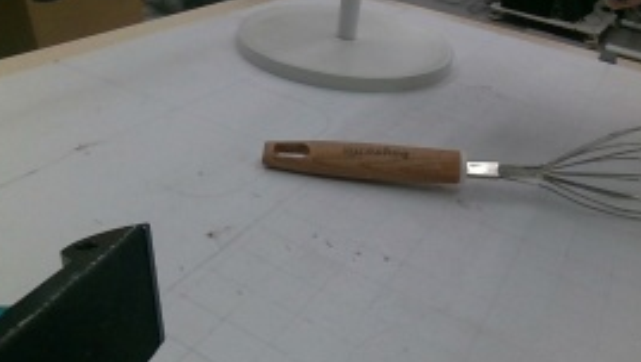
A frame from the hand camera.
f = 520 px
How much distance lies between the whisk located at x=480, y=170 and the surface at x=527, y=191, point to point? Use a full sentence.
The Euclidean distance from the whisk located at x=480, y=170 to the surface at x=527, y=191 measures 37 mm.
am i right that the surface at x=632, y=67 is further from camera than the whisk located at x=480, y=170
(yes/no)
yes
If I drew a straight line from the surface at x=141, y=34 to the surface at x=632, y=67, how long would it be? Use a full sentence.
The distance from the surface at x=141, y=34 to the surface at x=632, y=67 is 573 mm.
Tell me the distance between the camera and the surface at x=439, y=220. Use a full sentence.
The depth at the surface at x=439, y=220 is 298 mm.
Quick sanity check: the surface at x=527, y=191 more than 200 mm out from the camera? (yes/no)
yes
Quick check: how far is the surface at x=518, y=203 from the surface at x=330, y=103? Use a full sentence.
The actual distance between the surface at x=518, y=203 and the surface at x=330, y=103 is close to 175 mm.
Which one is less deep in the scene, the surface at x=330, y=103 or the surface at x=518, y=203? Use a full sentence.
Depth-wise, of the surface at x=330, y=103 and the surface at x=518, y=203, the nearer is the surface at x=518, y=203.
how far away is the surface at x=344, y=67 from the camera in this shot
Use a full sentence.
The estimated depth of the surface at x=344, y=67 from the camera is 461 mm.
